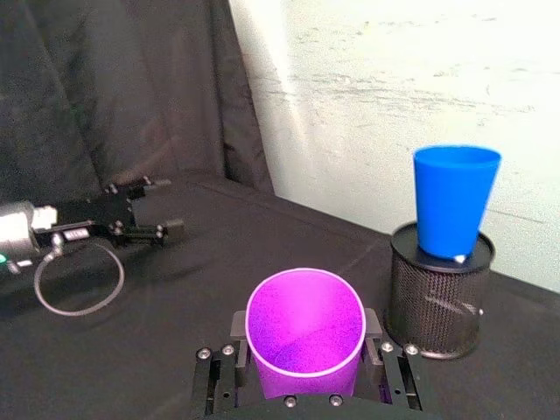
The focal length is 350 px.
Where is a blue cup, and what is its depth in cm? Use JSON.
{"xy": [453, 175], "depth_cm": 24.7}
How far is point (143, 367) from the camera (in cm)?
32.8
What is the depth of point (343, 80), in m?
0.804
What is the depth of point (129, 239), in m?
0.372
